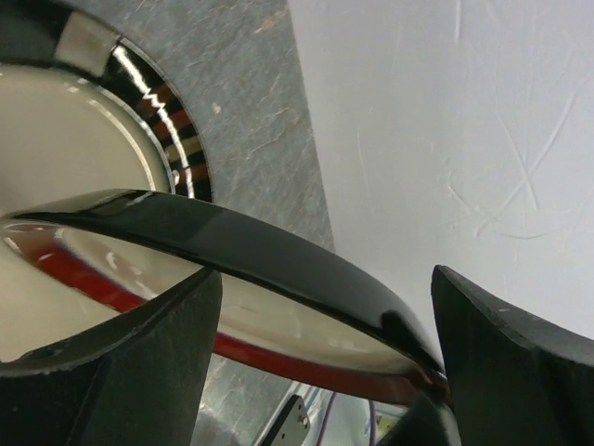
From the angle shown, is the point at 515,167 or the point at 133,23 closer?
the point at 133,23

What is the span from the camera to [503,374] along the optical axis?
8.1 centimetres

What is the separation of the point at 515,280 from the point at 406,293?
0.161 m

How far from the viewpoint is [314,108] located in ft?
1.628

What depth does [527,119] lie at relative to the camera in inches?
15.63

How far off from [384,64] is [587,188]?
0.258 m

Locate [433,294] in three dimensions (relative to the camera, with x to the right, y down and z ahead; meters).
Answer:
(0.048, 0.025, 0.136)

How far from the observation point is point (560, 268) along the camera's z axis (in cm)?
46.1

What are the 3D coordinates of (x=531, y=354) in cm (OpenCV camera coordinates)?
(4.3, 2.4, 7.0)

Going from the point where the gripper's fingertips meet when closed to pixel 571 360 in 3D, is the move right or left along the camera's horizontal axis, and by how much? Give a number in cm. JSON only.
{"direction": "right", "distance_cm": 3.3}

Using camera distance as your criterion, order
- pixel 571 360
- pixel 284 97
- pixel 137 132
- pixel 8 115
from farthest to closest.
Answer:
1. pixel 284 97
2. pixel 137 132
3. pixel 8 115
4. pixel 571 360

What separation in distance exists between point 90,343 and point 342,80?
0.450 meters

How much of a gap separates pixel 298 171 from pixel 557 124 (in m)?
0.278

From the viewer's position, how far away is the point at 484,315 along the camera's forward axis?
0.300ft

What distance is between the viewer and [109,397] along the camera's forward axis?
2.90 inches

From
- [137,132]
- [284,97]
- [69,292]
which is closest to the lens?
[69,292]

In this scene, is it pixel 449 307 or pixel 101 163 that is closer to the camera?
pixel 449 307

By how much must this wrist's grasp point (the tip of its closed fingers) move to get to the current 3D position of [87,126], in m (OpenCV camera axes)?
(-0.132, -0.074, 0.093)

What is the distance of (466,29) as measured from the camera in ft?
1.261

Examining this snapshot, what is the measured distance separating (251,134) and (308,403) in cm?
35.6

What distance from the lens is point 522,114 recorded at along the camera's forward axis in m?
0.398

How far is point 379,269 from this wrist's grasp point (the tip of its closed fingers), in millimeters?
473

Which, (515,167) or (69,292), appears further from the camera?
(515,167)

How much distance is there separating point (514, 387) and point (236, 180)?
320mm

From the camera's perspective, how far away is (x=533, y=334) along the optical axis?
0.260ft

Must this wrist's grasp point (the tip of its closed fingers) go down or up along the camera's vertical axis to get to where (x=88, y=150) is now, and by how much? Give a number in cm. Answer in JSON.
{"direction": "up", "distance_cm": 6.1}

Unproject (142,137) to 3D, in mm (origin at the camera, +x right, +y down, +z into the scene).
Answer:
(-99, -55, 269)
